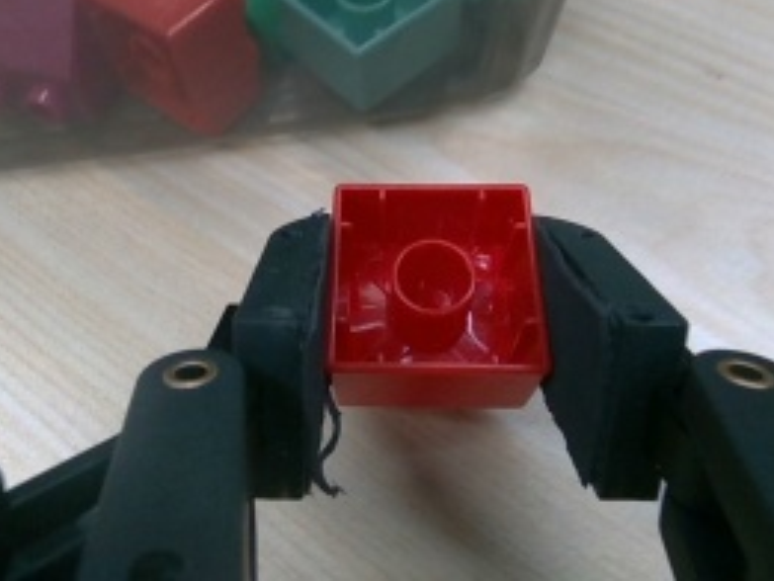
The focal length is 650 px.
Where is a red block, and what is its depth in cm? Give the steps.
Location: (434, 286)
Edge pixels: (440, 188), (440, 404)
Apparent size = 404 − 188 = 216 px
True size ≈ 2.9 cm
Distance = focal length × true size ÷ apparent size = 650 × 2.9 ÷ 216 = 8.7 cm
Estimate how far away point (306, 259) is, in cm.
8.4
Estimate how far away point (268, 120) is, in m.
0.156
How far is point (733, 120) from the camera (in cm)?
15.9
